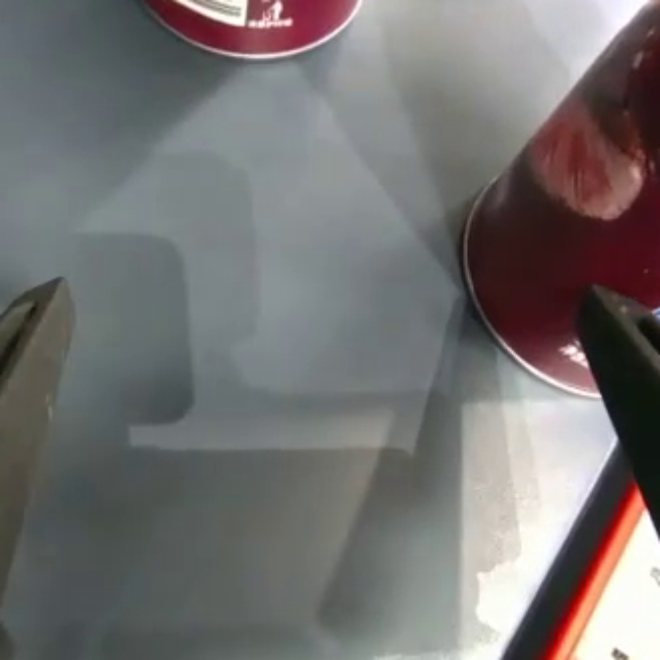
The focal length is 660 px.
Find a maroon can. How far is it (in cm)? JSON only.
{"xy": [255, 11], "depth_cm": 16.3}
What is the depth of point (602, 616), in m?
0.142
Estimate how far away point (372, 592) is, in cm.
13.9
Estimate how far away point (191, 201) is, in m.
0.166
